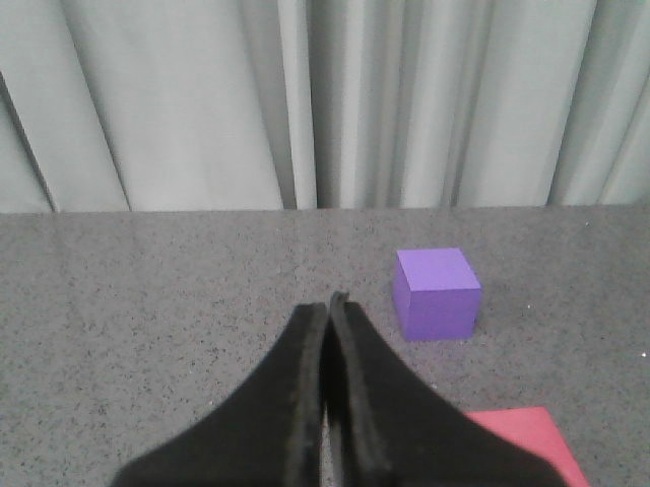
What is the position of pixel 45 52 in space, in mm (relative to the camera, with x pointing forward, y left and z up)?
(534, 298, 179)

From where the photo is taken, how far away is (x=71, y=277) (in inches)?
20.86

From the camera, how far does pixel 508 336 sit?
18.00 inches

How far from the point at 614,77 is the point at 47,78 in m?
0.639

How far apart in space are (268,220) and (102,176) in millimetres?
211

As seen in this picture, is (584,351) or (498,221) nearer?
(584,351)

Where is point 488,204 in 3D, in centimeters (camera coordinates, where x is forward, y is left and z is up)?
(68.1, -22.1, 2.3)

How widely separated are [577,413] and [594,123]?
37.8 cm

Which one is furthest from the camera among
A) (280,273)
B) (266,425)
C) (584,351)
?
(280,273)

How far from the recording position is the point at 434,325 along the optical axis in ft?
1.449

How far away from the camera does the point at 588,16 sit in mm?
544

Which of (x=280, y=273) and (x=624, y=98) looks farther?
(x=624, y=98)

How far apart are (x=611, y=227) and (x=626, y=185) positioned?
0.260 ft

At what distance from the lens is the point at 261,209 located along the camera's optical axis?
0.652 metres

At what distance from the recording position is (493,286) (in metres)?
0.519

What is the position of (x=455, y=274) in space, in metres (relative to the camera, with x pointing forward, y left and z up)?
(0.439, -0.114, -0.047)

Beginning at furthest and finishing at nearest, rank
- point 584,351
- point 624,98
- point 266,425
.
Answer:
point 624,98, point 584,351, point 266,425

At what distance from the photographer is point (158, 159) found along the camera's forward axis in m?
0.619

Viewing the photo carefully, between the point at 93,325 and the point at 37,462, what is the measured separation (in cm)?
13.9

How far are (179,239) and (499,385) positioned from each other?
38.0cm

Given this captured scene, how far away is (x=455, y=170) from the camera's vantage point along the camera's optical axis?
67.7 centimetres

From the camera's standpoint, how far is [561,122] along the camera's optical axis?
60.6cm

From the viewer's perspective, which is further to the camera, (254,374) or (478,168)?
(478,168)
